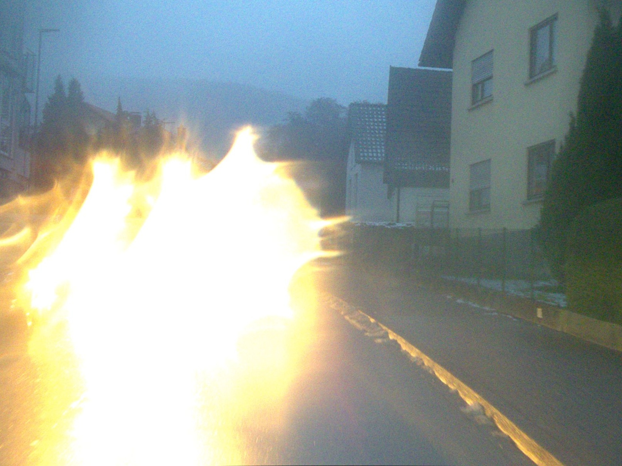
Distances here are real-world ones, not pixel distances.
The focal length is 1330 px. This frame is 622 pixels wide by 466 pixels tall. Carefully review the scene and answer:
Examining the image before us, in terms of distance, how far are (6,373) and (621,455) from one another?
21.0ft

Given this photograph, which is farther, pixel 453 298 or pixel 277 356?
pixel 453 298

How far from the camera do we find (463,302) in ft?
76.1

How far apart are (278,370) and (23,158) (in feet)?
91.8

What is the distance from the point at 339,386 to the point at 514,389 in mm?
1708

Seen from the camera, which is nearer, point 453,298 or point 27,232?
point 27,232

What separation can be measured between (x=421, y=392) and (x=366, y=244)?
123ft

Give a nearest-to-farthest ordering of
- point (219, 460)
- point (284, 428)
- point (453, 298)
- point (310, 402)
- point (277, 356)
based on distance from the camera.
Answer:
point (219, 460), point (284, 428), point (310, 402), point (277, 356), point (453, 298)

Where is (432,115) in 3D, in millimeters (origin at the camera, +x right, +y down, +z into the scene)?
(5562, -5378, 60974)

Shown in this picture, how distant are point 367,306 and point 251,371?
8706mm

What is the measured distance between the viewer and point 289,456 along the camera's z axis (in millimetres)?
8533

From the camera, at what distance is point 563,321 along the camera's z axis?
1767cm

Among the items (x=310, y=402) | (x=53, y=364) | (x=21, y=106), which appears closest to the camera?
(x=310, y=402)

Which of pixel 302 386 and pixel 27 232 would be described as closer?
pixel 302 386

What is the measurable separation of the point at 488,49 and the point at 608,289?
2052cm

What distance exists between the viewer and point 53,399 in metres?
11.0

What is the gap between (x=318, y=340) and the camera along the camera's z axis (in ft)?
54.7

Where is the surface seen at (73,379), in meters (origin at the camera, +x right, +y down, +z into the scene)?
(-2.20, 1.34, 12.35)

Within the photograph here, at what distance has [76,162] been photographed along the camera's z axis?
248 ft

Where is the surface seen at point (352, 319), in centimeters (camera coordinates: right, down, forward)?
(62, 131, 2013)

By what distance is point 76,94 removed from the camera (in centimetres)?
7898

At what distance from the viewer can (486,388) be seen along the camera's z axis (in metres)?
11.6

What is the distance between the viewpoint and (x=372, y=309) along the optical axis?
21181 mm
